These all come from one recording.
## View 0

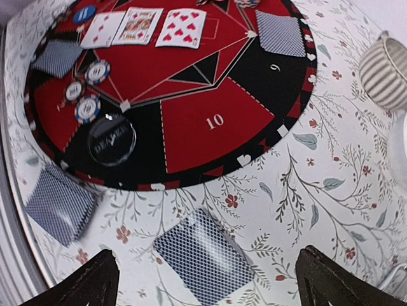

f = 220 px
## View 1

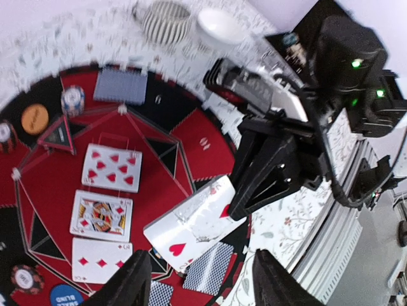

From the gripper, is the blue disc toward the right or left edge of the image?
left
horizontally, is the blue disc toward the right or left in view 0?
left
